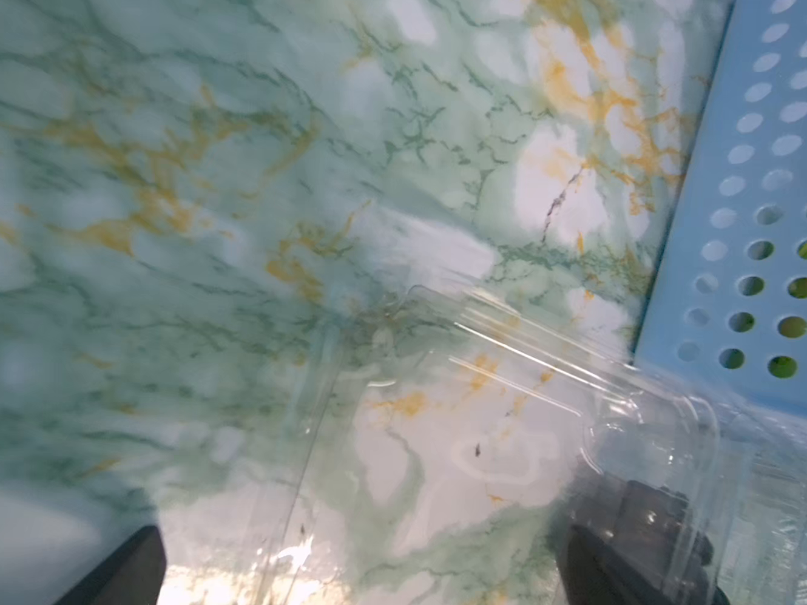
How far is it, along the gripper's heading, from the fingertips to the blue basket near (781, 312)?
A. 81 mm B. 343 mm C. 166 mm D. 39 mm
A
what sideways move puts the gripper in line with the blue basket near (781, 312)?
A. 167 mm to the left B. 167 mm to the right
B
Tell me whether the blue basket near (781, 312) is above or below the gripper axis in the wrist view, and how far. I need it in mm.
17 mm up
